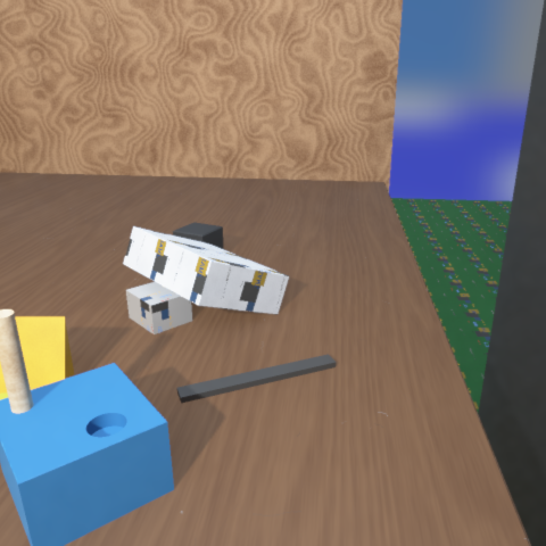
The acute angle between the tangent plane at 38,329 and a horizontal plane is 70 deg.
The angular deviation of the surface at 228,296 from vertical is 0 deg.
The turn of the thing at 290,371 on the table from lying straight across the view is 21 deg.
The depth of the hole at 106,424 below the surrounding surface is 9 millimeters.
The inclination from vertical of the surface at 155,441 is 0 deg.
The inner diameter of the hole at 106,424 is 20 millimeters.
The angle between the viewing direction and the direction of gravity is 69 deg.
